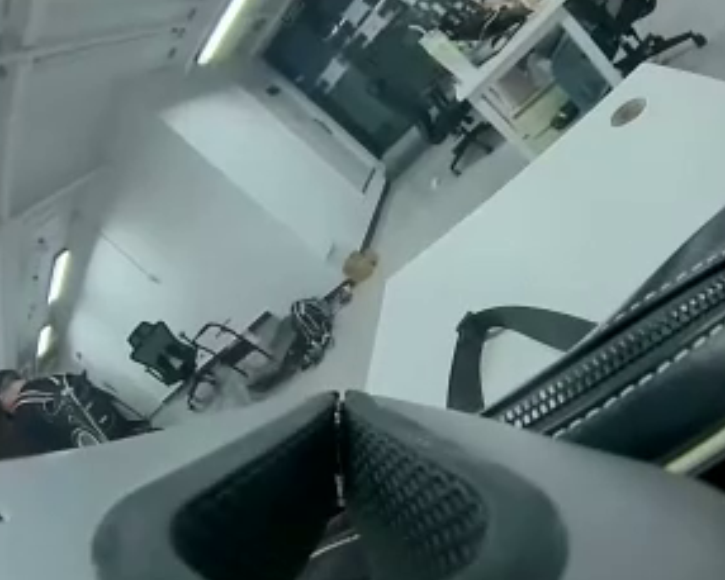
**How far back from the lens is the surface at (503, 358)?**
Roughly 1.3 ft.

**Depth of the surface at (396, 31) from the viewer?**
12.1 ft, roughly.

**Find the difference in distance from the camera, the surface at (244, 234) versus the surface at (569, 56).**
Approximately 6.4 ft.

**From the camera, how far is the surface at (87, 24)?**
Close to 6.0 ft.

**distance camera the surface at (475, 34)**
That's 4.4 ft.

